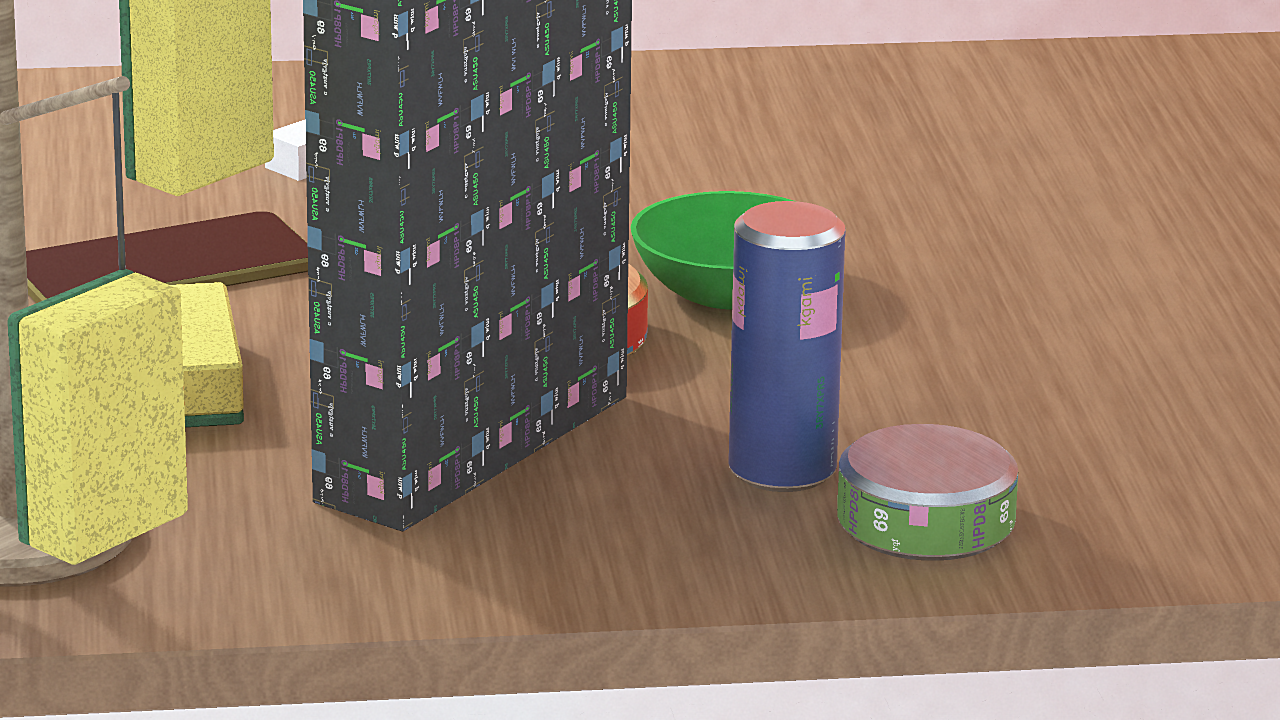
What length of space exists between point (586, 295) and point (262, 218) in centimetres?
30.9

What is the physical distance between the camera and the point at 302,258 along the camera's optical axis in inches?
92.02

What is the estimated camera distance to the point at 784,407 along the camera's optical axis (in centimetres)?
207.9

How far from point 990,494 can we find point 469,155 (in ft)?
0.955

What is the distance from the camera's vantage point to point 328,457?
206.7cm

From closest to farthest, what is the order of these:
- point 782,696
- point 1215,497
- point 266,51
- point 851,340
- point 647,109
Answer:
point 266,51
point 1215,497
point 851,340
point 647,109
point 782,696

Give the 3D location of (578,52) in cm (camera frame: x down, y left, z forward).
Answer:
(-14.8, 3.0, 208.2)

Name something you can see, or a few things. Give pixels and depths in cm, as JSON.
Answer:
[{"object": "phone", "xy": [176, 255], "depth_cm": 233.9}, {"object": "can", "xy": [927, 492], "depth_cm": 202.3}]

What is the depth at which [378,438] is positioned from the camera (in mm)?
2044

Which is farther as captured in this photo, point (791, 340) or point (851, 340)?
point (851, 340)

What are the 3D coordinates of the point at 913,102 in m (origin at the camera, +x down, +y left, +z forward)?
(-0.154, -0.163, 2.589)

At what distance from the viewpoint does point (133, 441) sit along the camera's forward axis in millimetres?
1853

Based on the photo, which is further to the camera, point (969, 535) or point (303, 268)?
point (303, 268)

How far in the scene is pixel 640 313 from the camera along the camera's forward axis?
2238 millimetres

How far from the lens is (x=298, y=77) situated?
2.613 metres

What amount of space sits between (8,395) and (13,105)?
14.2 cm

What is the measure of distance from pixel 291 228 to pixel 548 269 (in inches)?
12.12

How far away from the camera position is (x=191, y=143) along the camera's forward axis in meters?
1.954
